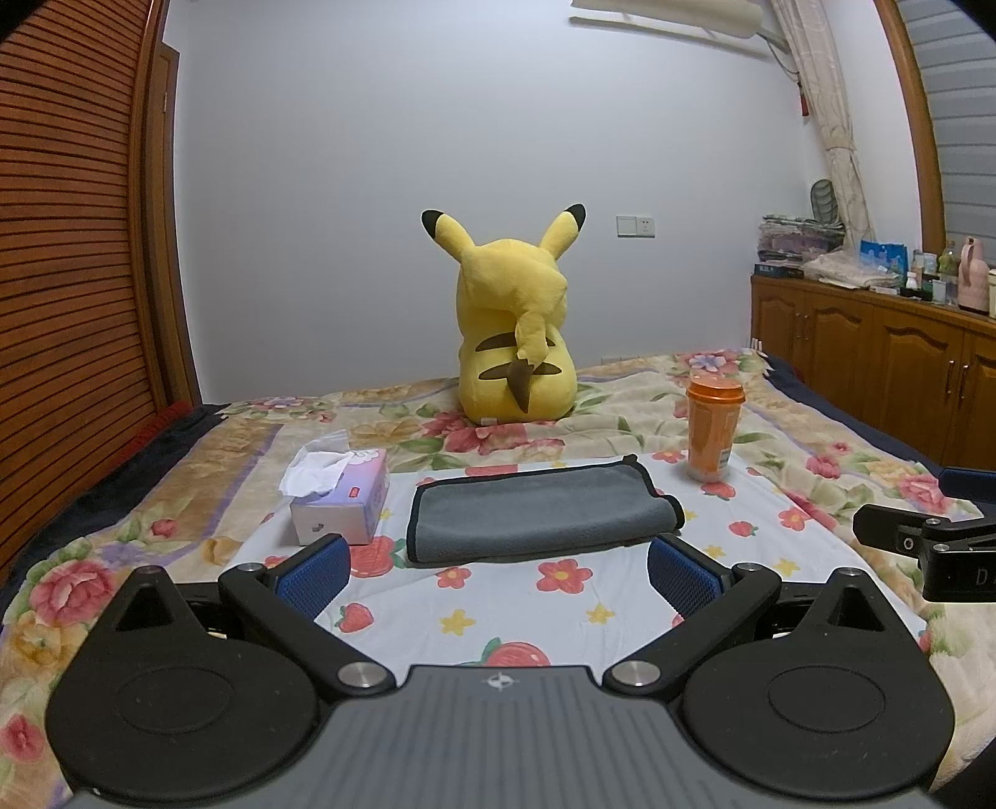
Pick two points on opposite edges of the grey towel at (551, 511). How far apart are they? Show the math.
Real size: about 29.5 cm
Edge pixels: (406, 530), (670, 496)
Apparent size = sqrt((670 - 406)^2 + (530 - 496)^2) = 266 px
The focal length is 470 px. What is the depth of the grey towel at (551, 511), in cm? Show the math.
Depth = focal length * real size / apparent size = 470 * 29.5 / 266 = 52.1 cm
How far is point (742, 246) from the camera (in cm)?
180.1
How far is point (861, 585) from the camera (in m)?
0.073
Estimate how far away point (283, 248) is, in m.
1.625
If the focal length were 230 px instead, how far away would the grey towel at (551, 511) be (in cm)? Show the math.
Depth = focal length * real size / apparent size = 230 * 29.5 / 266 = 25.5 cm
